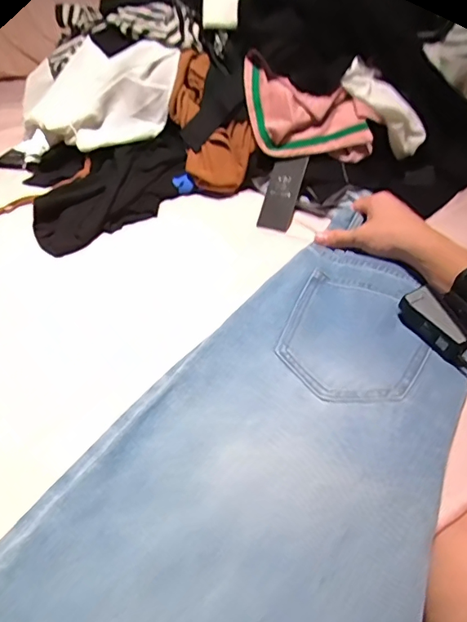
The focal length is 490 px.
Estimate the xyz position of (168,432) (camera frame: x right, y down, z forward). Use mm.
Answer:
(-55, 103, 414)

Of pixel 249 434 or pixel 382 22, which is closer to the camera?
pixel 249 434

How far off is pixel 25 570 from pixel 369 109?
2.146ft

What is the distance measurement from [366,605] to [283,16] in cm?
66.8

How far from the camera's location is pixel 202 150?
712mm

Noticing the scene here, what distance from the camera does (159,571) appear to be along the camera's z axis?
331 mm

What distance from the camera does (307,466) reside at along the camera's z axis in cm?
37.8

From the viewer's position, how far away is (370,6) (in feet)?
2.14

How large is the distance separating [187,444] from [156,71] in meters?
0.58

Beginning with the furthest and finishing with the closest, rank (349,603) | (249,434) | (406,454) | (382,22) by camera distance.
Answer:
(382,22) > (249,434) > (406,454) > (349,603)

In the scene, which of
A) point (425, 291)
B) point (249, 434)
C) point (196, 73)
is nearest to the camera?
point (249, 434)

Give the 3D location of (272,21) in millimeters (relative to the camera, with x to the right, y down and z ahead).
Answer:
(52, -390, 656)

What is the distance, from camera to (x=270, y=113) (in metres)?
0.68

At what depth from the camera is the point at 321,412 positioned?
1.375ft

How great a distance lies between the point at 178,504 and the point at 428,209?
1.951ft

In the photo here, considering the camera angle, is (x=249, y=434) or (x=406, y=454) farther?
(x=249, y=434)

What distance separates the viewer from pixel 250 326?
0.49m

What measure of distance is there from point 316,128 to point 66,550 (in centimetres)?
58.1

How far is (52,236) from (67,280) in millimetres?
88

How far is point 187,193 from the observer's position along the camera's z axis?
0.73 meters

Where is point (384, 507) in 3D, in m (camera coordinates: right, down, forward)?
(0.105, 0.136, 0.337)

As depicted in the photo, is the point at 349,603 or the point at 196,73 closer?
the point at 349,603

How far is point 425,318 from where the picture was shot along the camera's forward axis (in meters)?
0.45
